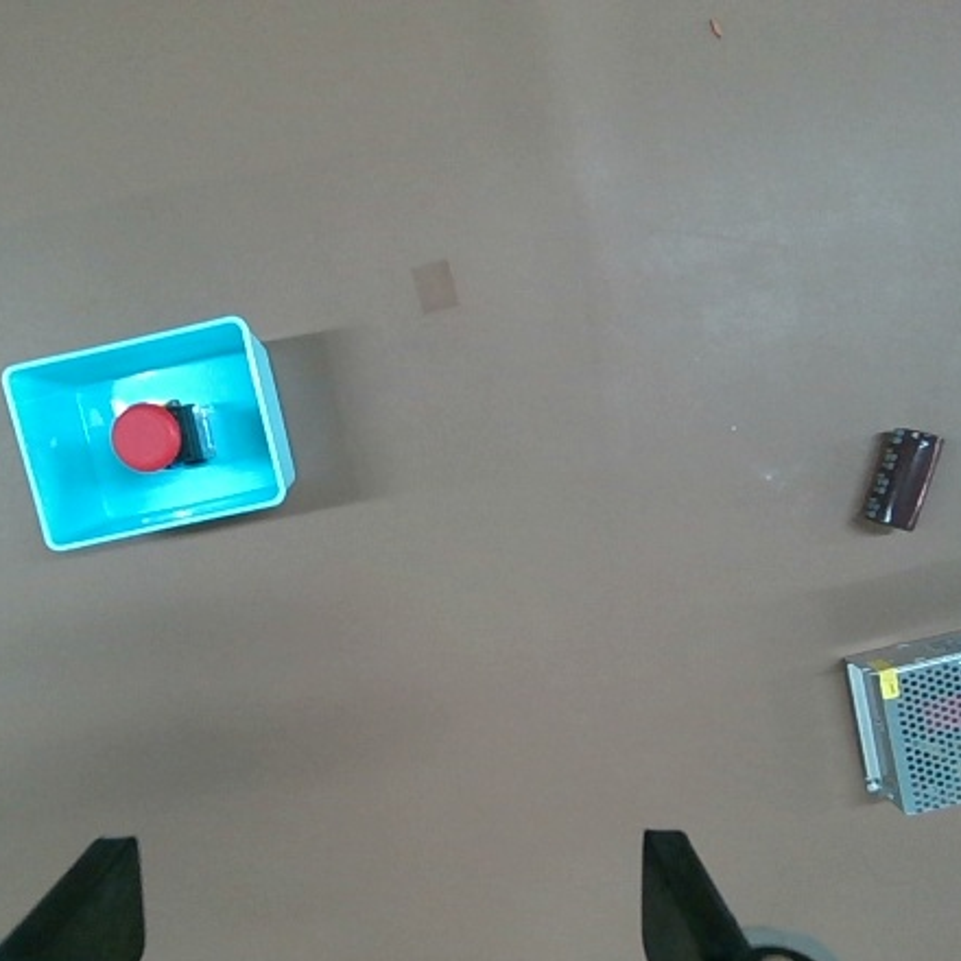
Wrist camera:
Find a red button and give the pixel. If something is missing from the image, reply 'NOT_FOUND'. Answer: (145, 437)
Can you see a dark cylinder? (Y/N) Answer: Y.
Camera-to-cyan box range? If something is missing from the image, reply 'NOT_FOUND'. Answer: Approximately 48.1 centimetres.
